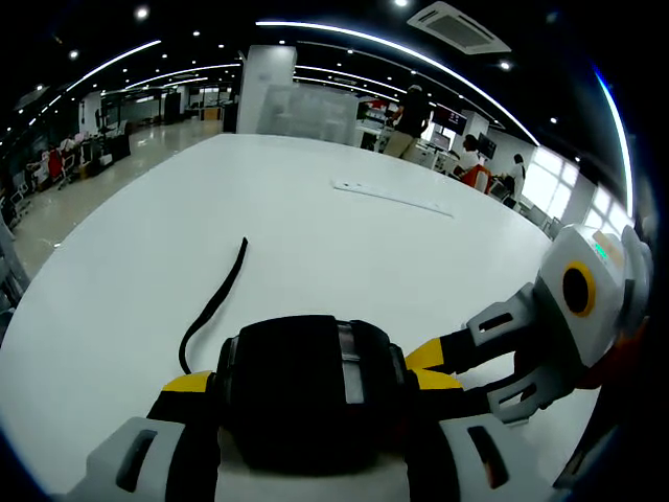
1. Camera distance of the tape at (303,388)? (in mm) Answer in a sentence.
Seen from the camera, the tape at (303,388) lies at a depth of 59 millimetres.
2. Camera distance of pixel (253,234)? (in mm) Answer in a sentence.
Seen from the camera, pixel (253,234) lies at a depth of 247 millimetres.
3. Camera distance of pixel (378,105)? (in mm) Answer in a sentence.
Seen from the camera, pixel (378,105) lies at a depth of 4301 millimetres.
4. Camera distance of pixel (189,325)? (in mm) Answer in a sentence.
Seen from the camera, pixel (189,325) lies at a depth of 146 millimetres.
